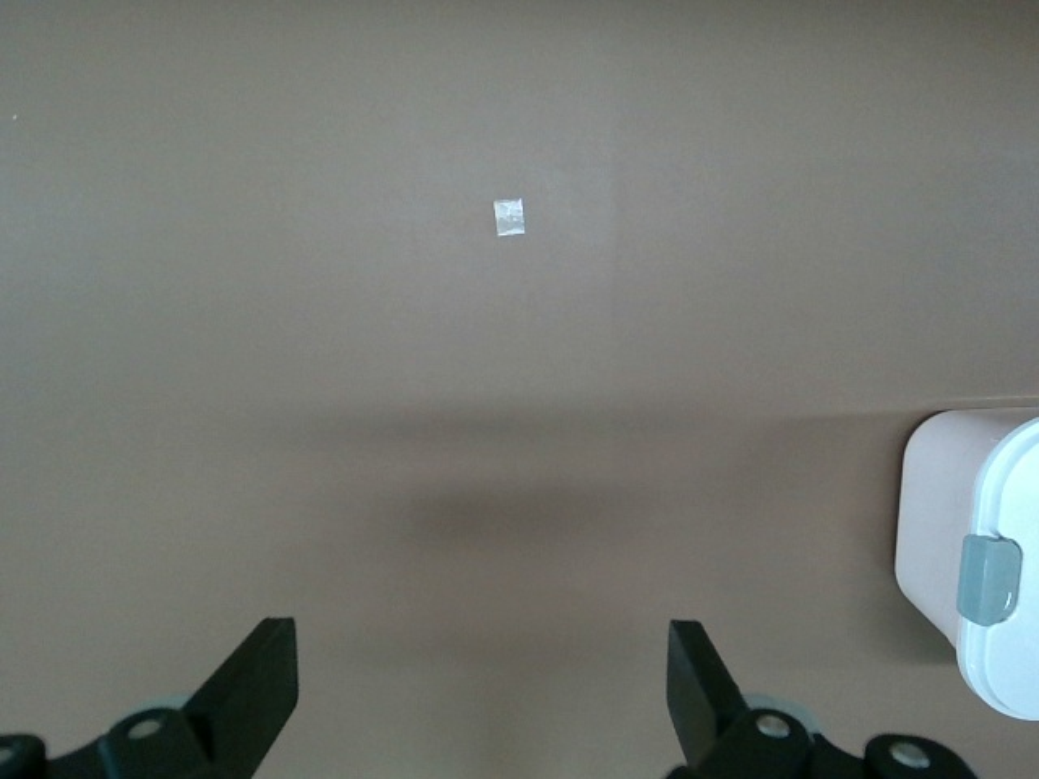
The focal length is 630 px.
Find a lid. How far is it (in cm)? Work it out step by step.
Position in the image: (997, 648)
Endpoints: (998, 447), (998, 708)
Span in pixels = 708 − 447 = 261 px
True span ≈ 20.0 cm
Distance = focal length × true span / span in pixels = 630 × 20.0 / 261 = 48.3 cm
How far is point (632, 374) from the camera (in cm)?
57.3
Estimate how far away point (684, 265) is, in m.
0.557
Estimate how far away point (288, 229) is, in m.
0.547
